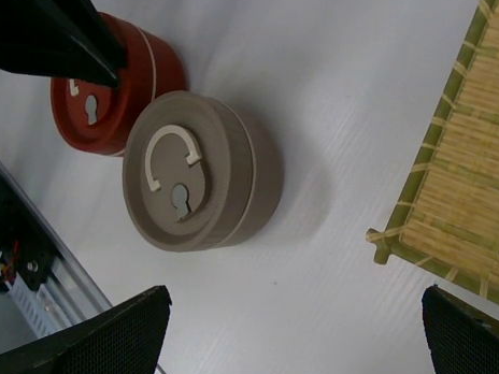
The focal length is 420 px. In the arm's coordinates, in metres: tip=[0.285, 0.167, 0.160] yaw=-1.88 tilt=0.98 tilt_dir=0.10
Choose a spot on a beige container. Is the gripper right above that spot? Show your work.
Beige container: at (201, 162)
Going straight down, the gripper lands at: (410, 266)
Offset right in the picture ≈ -0.129 m
Offset up in the picture ≈ 0.069 m
Picture right, in the arm's axes = (cos(yaw), sin(yaw)) = (cos(-1.88), sin(-1.88)) = (-0.304, -0.953)
Picture up, in the arm's axes = (-sin(yaw), cos(yaw)) = (0.953, -0.304)
Move = offset right · picture right + offset up · picture up = -0.129 · (-0.304, -0.953) + 0.069 · (0.953, -0.304) = (0.105, 0.102) m
Goal = tip + move = (0.285, 0.167) + (0.105, 0.102) = (0.390, 0.269) m
Length of the move = √(0.105² + 0.102²) = 0.146 m
Lined up (within 0.02 m)? 0.146 ≥ 0.02, so no
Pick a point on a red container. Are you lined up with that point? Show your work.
Red container: at (96, 115)
Going straight down, the gripper lands at: (410, 266)
Offset right in the picture ≈ -0.246 m
Offset up in the picture ≈ 0.118 m
Picture right, in the arm's axes = (cos(yaw), sin(yaw)) = (cos(-1.88), sin(-1.88)) = (-0.304, -0.953)
Picture up, in the arm's axes = (-sin(yaw), cos(yaw)) = (0.953, -0.304)
Move = offset right · picture right + offset up · picture up = -0.246 · (-0.304, -0.953) + 0.118 · (0.953, -0.304) = (0.187, 0.199) m
Goal = tip + move = (0.285, 0.167) + (0.187, 0.199) = (0.472, 0.366) m
Length of the move = √(0.187² + 0.199²) = 0.273 m
Lined up (within 0.02 m)? 0.273 ≥ 0.02, so no
